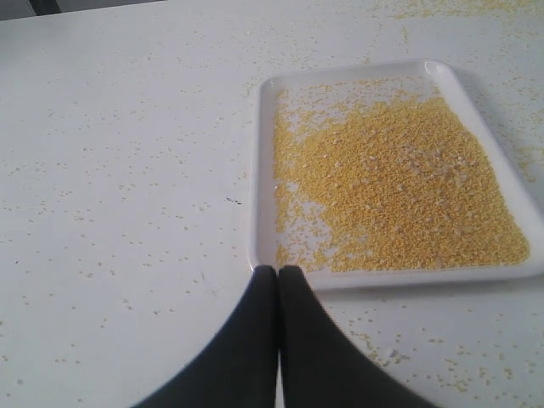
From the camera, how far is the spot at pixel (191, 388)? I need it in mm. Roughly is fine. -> 63 millimeters
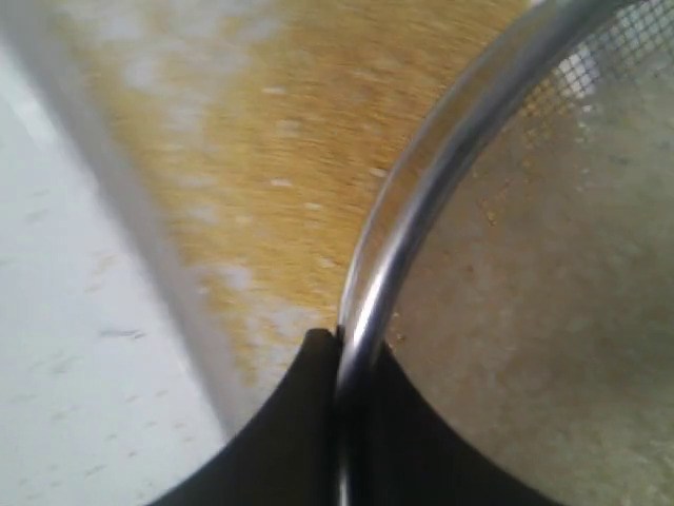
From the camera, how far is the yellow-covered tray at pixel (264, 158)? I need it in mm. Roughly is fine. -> 182 millimeters
